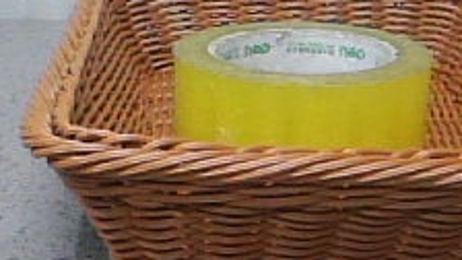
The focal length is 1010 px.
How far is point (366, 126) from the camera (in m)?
0.39
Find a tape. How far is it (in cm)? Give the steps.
Position in the image: (302, 85)
Endpoints: (176, 86), (430, 86)
Size in the image = 430 - 176 = 254 px
True size ≈ 10.4 cm
Distance from the camera = focal length * true size / size in the image = 1010 * 10.4 / 254 = 41.4 cm
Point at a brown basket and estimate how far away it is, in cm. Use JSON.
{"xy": [407, 211], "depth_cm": 30.8}
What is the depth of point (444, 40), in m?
0.60
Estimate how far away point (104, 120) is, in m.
0.42
